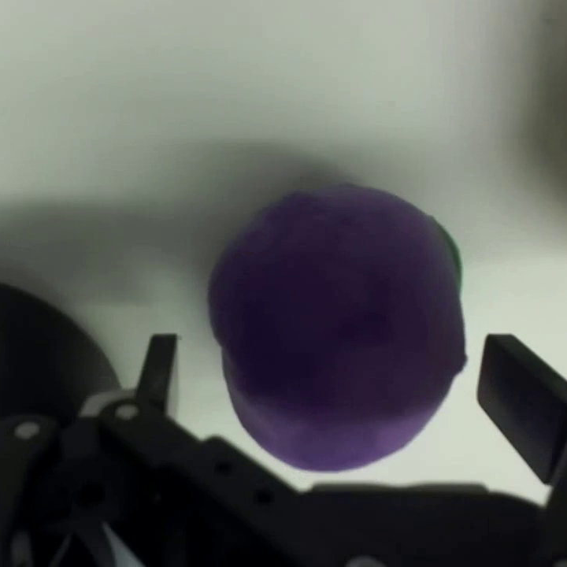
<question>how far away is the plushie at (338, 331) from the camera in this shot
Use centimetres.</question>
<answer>From where the picture was taken, the plushie at (338, 331) is about 13.3 centimetres away.</answer>
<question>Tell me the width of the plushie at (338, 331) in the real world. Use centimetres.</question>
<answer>The plushie at (338, 331) is roughly 6.0 centimetres across.</answer>
